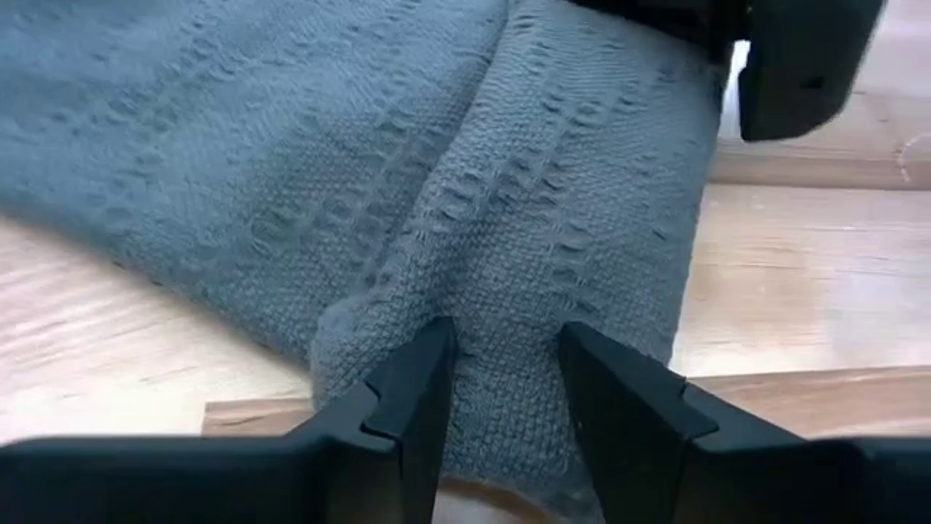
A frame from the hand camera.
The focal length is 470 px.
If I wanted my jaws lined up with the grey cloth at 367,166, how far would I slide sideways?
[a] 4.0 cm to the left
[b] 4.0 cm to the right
[a] 4.0 cm to the left
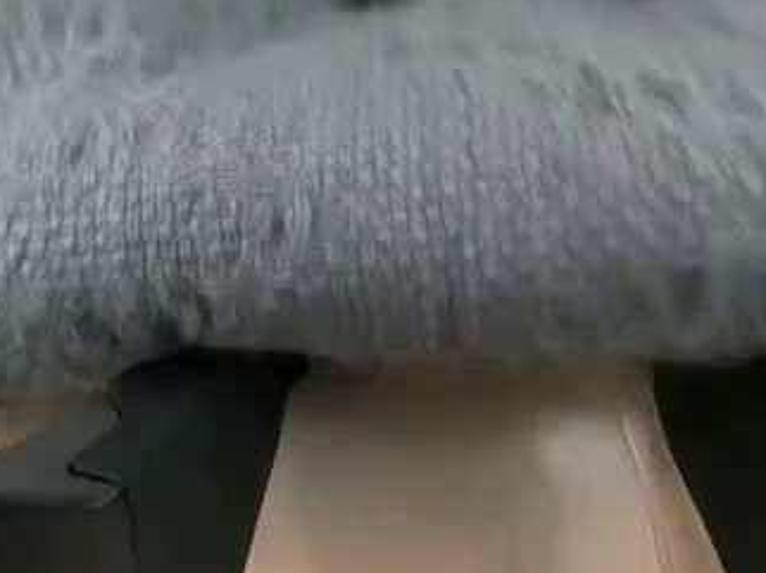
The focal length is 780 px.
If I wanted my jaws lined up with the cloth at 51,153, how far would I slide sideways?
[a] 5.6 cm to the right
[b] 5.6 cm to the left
[b] 5.6 cm to the left
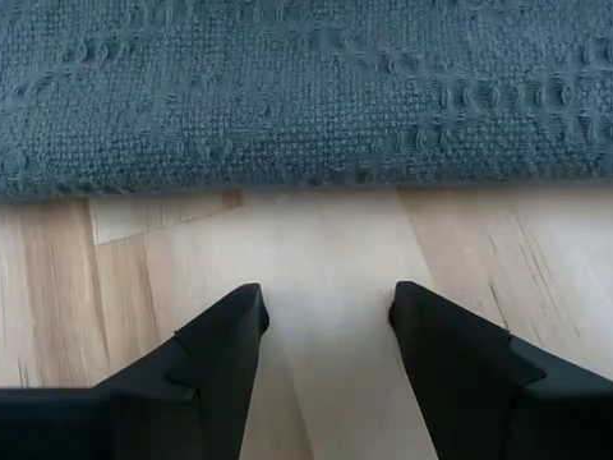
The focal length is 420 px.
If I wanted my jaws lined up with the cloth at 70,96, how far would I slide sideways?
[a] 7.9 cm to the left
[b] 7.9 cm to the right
[a] 7.9 cm to the left
